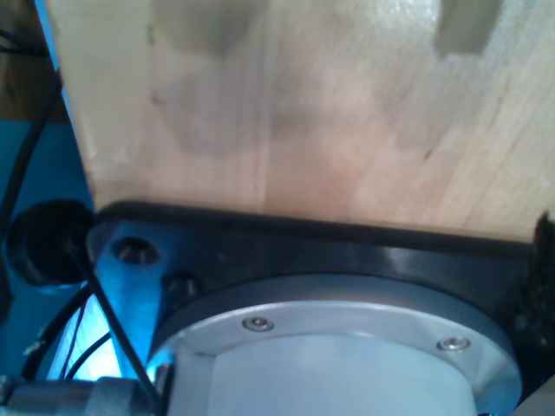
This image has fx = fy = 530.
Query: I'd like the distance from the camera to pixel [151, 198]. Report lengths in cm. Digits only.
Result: 12.9
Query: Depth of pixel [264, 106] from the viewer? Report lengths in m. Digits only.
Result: 0.107
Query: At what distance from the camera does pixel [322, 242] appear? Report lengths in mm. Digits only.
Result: 129
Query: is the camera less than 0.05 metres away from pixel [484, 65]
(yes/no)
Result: No
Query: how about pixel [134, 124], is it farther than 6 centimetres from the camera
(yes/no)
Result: Yes
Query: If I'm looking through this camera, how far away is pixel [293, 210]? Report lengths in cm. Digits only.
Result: 12.9
